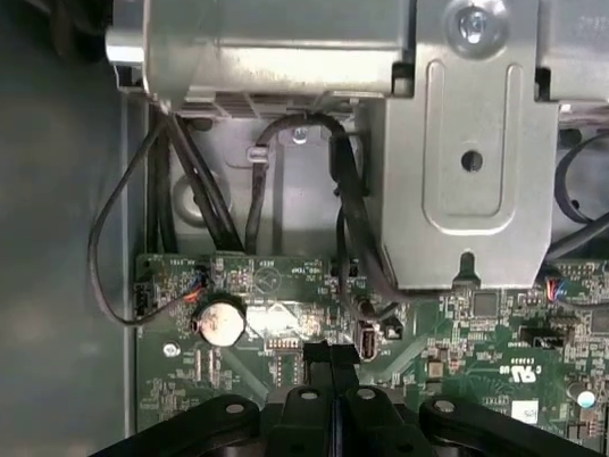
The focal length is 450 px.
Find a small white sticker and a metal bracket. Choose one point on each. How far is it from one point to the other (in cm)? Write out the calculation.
Small white sticker: pixel (525, 410), depth ≈ 21.8 cm
Metal bracket: pixel (467, 156), depth ≈ 12.4 cm
Gap in the image plane ≈ 13.3 cm
Depth gap = 21.8 - 12.4 = 9.4 cm
Distance = √(gap in the image plane² + depth gap²) = √(13.3² + 9.4²) = 16.3 cm
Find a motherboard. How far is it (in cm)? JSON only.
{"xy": [507, 349], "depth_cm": 21.5}
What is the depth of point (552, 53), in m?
0.124
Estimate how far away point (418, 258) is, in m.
0.125
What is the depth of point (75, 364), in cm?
15.4
